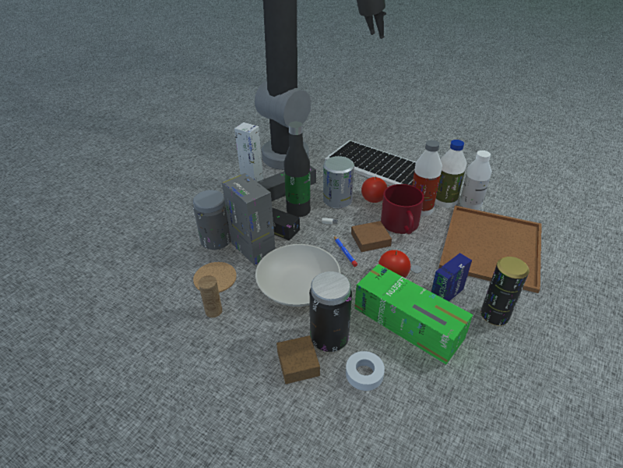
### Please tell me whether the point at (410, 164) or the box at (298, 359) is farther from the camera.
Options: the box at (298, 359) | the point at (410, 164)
the point at (410, 164)

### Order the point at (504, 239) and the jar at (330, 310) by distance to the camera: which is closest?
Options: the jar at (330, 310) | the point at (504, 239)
the jar at (330, 310)

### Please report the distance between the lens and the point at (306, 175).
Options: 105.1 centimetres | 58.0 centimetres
105.1 centimetres

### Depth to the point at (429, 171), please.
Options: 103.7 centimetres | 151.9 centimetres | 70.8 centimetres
103.7 centimetres

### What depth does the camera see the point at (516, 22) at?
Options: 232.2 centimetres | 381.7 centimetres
232.2 centimetres

